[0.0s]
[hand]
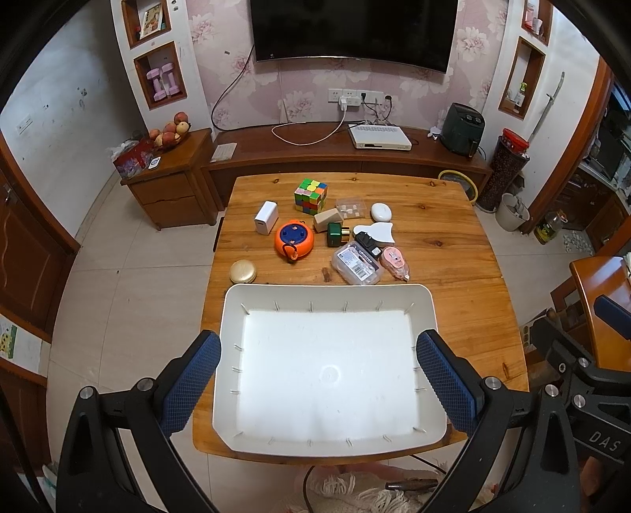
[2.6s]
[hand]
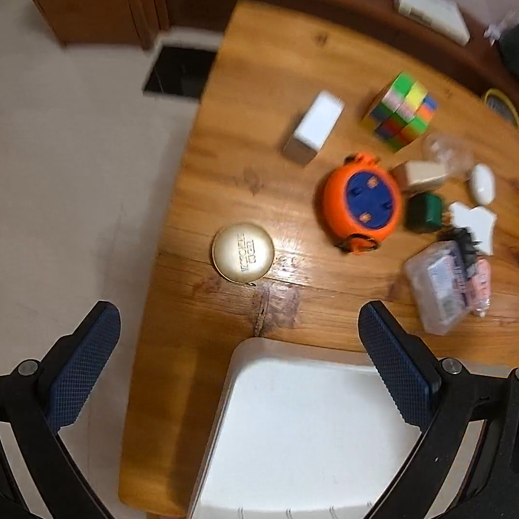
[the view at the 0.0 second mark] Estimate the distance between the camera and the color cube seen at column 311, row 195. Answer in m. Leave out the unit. 0.532
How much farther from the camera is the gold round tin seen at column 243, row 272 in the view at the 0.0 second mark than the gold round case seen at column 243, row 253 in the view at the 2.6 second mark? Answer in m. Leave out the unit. 0.203
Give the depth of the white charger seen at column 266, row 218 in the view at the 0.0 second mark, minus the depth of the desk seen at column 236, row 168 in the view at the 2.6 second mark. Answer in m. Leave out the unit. 0.203
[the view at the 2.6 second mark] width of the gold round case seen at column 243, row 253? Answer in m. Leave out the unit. 0.063
